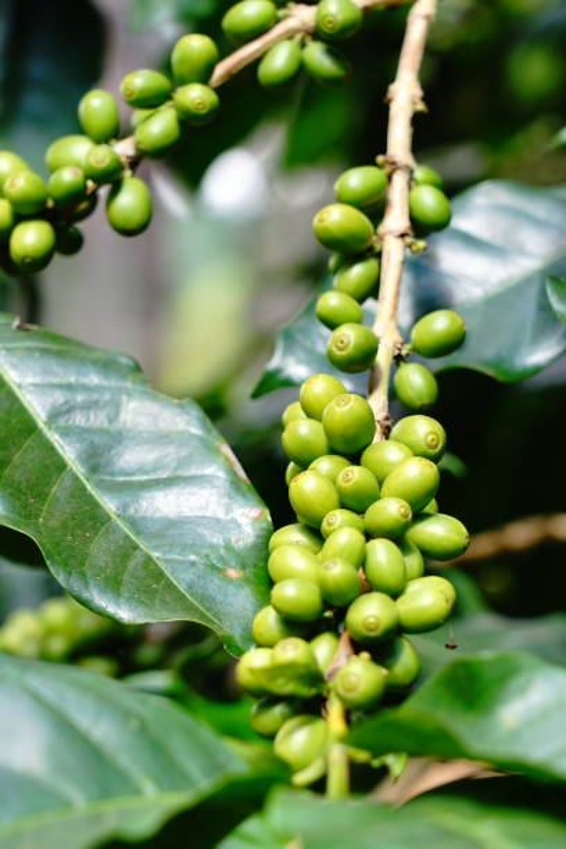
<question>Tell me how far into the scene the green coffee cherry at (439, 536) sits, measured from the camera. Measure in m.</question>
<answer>It's roughly 0.334 m from the lens.</answer>
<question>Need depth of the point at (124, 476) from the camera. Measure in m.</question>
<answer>Looks like 0.380 m.</answer>
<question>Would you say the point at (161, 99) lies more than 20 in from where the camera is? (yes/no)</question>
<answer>no</answer>
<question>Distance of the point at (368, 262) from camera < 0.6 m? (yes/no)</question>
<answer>yes</answer>
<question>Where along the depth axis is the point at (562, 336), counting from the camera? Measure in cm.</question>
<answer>The point at (562, 336) sits about 43.4 cm away.</answer>
